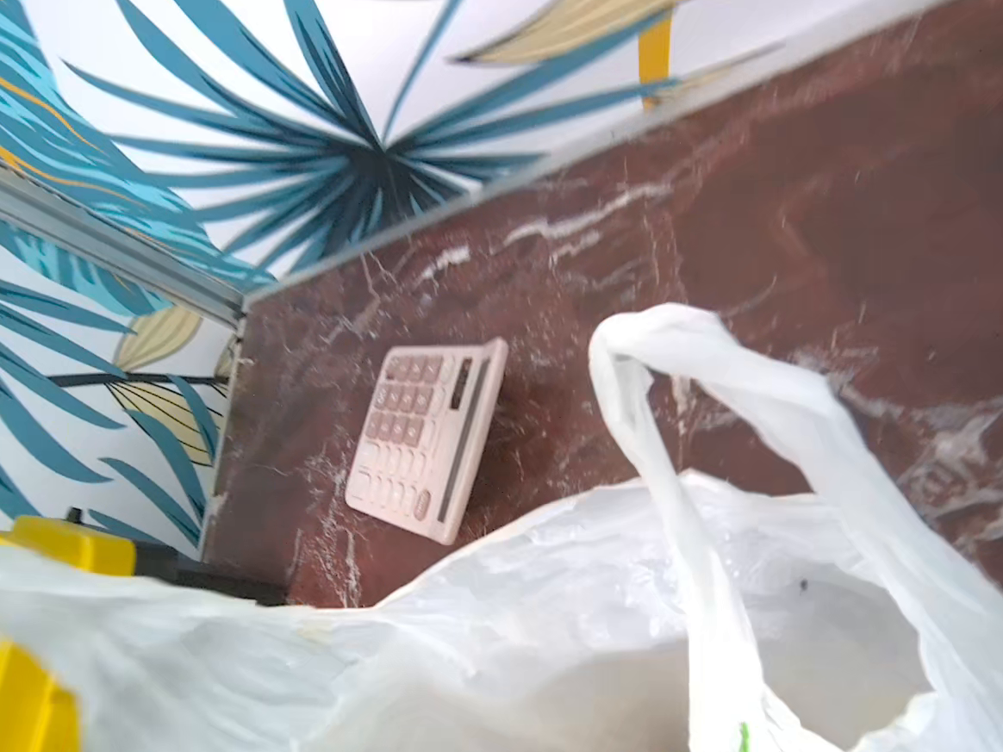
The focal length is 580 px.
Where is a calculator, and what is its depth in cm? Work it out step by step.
Pixel: (439, 385)
Edges: (396, 524), (451, 346)
Size in pixels = √((451 − 396)² + (524 − 346)²) = 186 px
True size ≈ 11.8 cm
Depth = focal length × true size / size in pixels = 580 × 11.8 / 186 = 36.8 cm
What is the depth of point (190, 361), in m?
0.669
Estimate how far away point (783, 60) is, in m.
0.330
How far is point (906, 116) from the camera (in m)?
0.278
